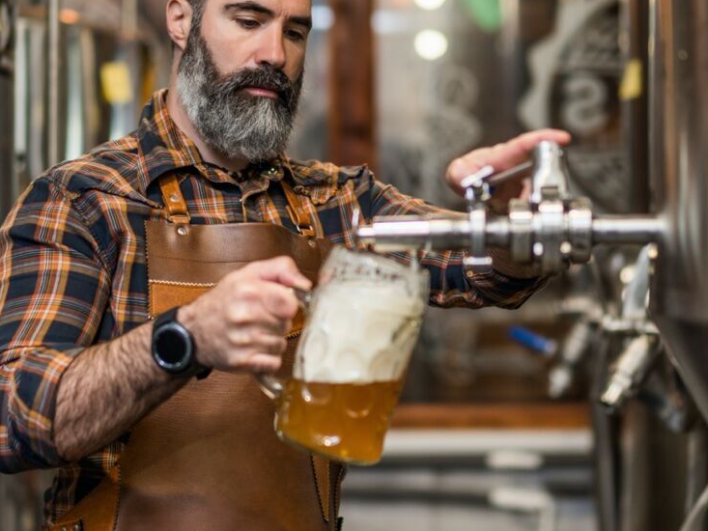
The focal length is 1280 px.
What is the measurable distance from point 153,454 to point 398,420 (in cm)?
251

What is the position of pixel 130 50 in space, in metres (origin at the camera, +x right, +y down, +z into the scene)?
(-0.63, -0.61, 3.62)

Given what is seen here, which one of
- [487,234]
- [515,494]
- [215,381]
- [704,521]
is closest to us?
[487,234]

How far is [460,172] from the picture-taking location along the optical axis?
4.96 feet

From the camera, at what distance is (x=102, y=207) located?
4.83ft

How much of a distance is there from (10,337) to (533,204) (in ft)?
2.00

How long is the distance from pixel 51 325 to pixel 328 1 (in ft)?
9.08

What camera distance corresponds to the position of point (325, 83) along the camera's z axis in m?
3.98

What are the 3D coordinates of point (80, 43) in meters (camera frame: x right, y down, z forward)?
(-0.70, -0.57, 3.26)

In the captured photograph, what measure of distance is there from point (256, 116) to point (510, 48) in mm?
2495

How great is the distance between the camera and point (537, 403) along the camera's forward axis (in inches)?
156

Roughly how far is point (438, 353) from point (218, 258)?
99.4 inches

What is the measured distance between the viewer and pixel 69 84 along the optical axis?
3.24 meters

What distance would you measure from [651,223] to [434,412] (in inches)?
115

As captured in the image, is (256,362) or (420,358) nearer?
(256,362)

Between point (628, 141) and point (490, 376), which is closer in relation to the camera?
point (628, 141)

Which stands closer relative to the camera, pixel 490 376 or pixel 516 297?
pixel 516 297

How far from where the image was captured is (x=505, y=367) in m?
3.95

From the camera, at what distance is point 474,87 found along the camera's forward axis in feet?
12.9

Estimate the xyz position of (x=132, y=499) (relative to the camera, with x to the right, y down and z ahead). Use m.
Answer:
(-0.25, 0.26, 1.43)

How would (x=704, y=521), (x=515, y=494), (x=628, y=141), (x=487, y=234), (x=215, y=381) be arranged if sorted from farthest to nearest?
(x=515, y=494) → (x=628, y=141) → (x=704, y=521) → (x=215, y=381) → (x=487, y=234)

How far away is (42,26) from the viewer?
3093 mm

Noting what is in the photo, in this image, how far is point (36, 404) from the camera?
4.14ft
